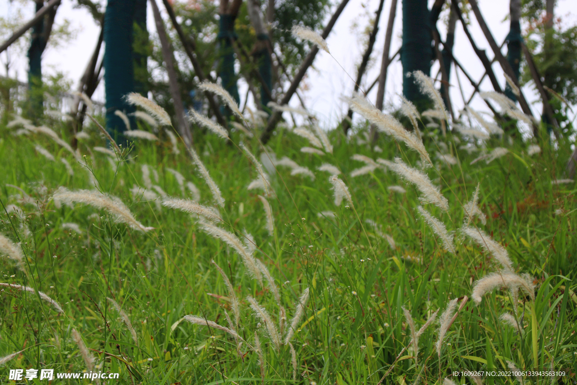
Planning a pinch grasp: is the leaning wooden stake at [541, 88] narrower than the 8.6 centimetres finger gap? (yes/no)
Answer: yes
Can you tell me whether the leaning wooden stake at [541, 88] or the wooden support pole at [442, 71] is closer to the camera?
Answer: the leaning wooden stake
